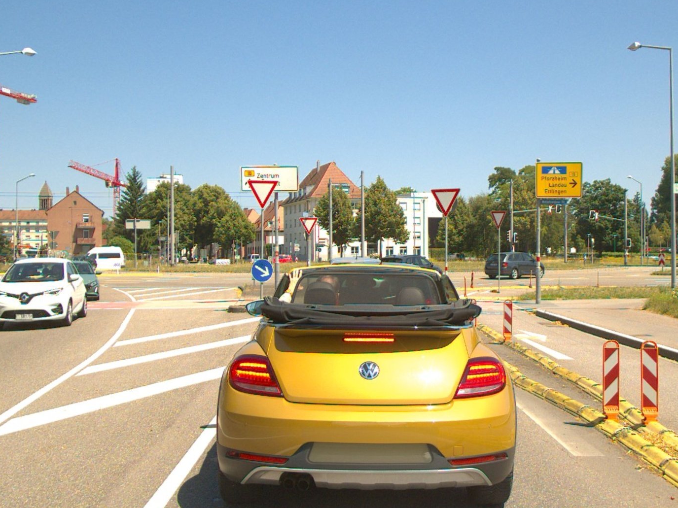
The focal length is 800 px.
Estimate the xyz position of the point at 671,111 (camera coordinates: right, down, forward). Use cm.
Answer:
(1375, -564, 3235)

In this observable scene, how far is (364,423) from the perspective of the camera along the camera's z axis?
418 cm

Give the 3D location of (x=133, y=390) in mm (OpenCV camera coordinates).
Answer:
(-2343, 1492, 9228)

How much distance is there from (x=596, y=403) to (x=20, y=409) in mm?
5810

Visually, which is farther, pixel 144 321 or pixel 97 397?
pixel 144 321

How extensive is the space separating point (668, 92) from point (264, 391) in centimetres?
3197

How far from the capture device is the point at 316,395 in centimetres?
434

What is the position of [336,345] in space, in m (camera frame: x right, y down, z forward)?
(-0.01, 0.49, 4.50)

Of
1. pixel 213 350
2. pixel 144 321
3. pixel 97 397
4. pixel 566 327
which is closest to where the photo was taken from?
pixel 97 397

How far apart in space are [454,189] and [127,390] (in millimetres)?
13691

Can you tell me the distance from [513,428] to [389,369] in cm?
75

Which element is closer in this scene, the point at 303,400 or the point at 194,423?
the point at 303,400

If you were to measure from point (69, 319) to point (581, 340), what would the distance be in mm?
11841

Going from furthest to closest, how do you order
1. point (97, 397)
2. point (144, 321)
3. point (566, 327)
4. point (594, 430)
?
point (144, 321) → point (566, 327) → point (97, 397) → point (594, 430)

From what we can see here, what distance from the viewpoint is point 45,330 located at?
18370 millimetres

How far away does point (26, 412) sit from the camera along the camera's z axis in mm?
8220

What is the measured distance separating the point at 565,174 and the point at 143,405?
19958mm

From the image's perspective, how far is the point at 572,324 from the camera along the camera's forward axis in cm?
1826

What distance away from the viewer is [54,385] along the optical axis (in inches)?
395

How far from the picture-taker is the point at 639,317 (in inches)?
708

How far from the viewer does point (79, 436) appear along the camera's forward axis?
23.0 ft

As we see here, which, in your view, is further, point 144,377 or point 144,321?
point 144,321

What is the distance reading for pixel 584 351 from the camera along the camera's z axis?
13098mm
